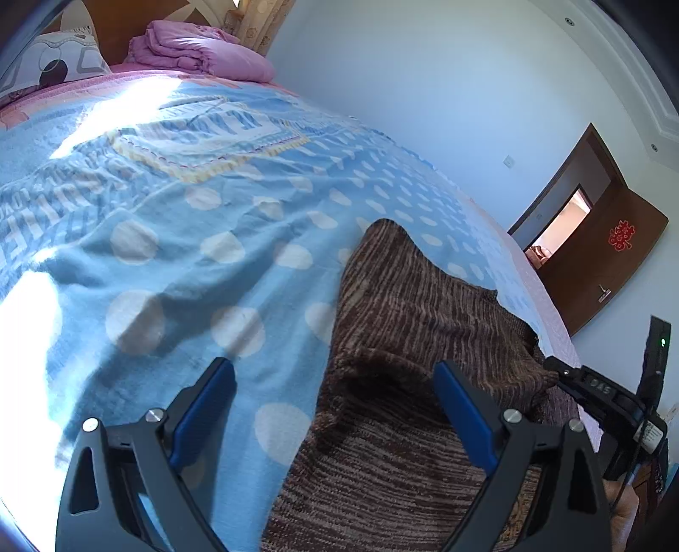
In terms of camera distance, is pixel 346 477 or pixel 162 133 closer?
pixel 346 477

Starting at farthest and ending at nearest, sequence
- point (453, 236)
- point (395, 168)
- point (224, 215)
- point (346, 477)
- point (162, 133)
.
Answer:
point (395, 168), point (453, 236), point (162, 133), point (224, 215), point (346, 477)

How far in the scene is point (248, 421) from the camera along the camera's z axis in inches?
3.72

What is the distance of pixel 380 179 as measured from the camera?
1.393 feet

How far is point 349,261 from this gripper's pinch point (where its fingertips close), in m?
0.094

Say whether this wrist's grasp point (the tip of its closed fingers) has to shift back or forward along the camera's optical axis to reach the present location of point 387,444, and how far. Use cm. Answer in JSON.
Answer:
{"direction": "back", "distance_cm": 2.0}

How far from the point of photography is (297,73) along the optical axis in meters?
1.584

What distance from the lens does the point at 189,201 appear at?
0.154m

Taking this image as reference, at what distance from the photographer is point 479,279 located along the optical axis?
0.329 metres

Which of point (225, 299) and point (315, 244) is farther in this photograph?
point (315, 244)

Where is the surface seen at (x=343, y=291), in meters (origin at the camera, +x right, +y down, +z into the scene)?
(0.008, 0.001, 0.174)

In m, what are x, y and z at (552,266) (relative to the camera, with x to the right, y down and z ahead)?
(2.405, -0.247, 2.058)

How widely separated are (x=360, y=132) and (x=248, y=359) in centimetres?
83.4

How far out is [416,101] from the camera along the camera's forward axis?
61.36 inches

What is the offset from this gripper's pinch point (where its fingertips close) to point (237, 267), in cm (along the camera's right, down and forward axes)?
(-5.3, -4.7, 1.0)

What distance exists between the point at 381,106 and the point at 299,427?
2.186 meters

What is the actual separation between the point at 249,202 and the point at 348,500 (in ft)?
0.666

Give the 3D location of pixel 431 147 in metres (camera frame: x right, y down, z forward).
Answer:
(0.797, -1.136, 1.743)

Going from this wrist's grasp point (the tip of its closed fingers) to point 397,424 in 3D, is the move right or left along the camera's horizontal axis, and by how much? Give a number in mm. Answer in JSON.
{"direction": "right", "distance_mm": 35}

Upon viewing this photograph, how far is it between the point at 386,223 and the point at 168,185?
0.200 m

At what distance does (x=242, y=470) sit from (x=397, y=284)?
16.2cm

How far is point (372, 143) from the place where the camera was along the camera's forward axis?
657 mm

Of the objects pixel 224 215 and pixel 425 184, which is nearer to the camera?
pixel 224 215

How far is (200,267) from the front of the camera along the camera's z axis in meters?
0.126

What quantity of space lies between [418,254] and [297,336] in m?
0.161

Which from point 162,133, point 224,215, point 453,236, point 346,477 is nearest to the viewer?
point 346,477

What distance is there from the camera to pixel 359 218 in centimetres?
27.5
